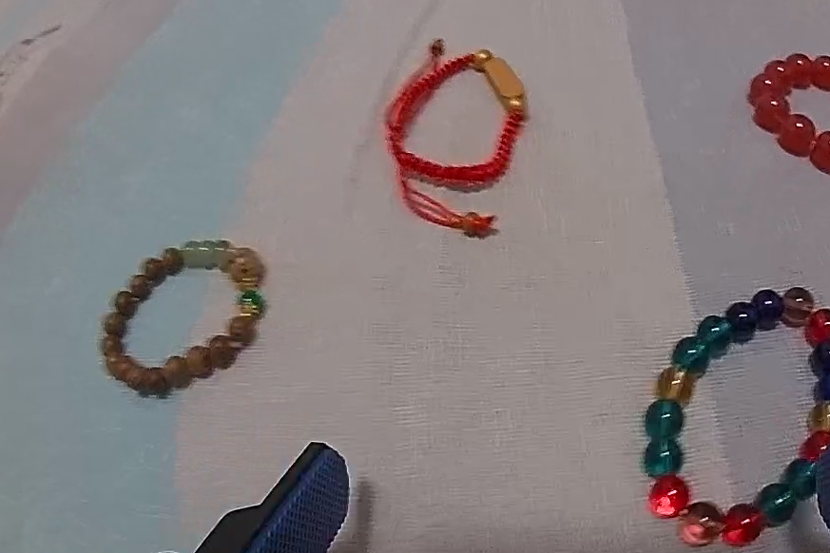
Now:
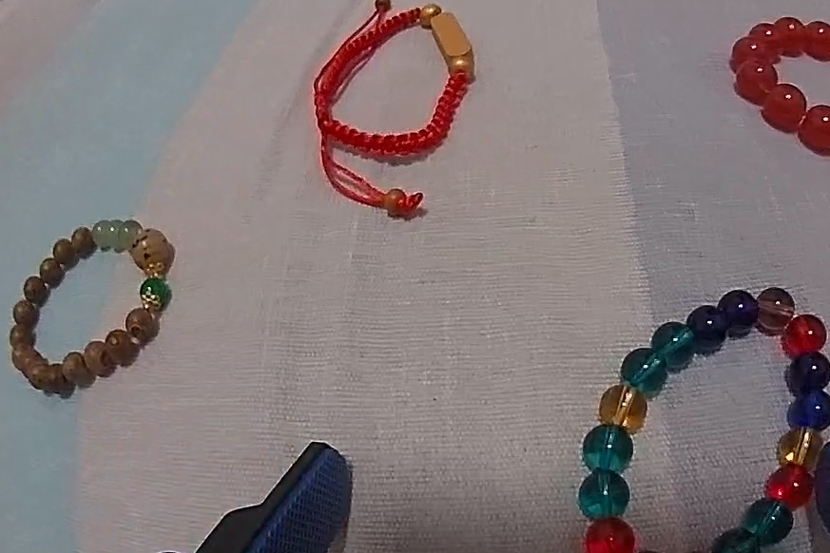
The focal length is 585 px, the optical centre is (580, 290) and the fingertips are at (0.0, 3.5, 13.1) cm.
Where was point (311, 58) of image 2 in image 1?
[377, 95]
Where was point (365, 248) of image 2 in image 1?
[447, 262]
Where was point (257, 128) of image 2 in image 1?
[334, 158]
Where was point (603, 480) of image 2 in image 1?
[662, 445]
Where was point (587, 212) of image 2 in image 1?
[636, 229]
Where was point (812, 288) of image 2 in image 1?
[828, 287]
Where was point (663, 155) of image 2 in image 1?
[697, 180]
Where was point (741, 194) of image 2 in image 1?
[763, 210]
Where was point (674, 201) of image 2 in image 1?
[710, 220]
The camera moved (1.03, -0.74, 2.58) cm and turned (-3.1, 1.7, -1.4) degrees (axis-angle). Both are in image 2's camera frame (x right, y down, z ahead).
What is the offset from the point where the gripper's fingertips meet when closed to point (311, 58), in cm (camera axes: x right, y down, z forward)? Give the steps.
Same point in image 1: (377, 95)
Lens distortion: too large to triangulate
Depth: about 17.6 cm
Right of the camera: about -9.3 cm
Down from the camera: about -8.0 cm
From the fingertips = (right, down, depth) - fingertips = (-9.3, -8.0, 17.6) - (0.0, 3.5, 13.1) = (-9.3, -11.5, 4.5) cm
Between the fingers? no
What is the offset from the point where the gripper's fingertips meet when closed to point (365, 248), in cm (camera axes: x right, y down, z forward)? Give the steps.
Same point in image 1: (447, 262)
Lens distortion: too large to triangulate
Depth: about 13.7 cm
Right of the camera: about -5.3 cm
Down from the camera: about -1.0 cm
From the fingertips = (right, down, depth) - fingertips = (-5.3, -1.0, 13.7) - (0.0, 3.5, 13.1) = (-5.3, -4.5, 0.6) cm
Between the fingers? no
